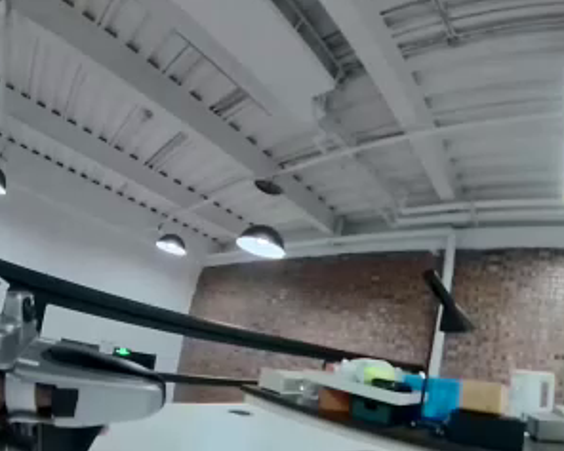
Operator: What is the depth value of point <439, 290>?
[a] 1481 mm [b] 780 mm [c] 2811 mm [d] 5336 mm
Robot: [b]
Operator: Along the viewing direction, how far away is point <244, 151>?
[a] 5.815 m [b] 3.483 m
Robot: [b]
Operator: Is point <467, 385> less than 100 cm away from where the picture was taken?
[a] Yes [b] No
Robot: [a]
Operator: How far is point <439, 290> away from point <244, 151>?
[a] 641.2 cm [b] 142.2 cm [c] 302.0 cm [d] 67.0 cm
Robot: [c]
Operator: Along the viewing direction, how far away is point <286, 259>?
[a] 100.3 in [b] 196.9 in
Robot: [b]
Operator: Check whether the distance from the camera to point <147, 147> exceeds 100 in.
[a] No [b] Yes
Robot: [b]
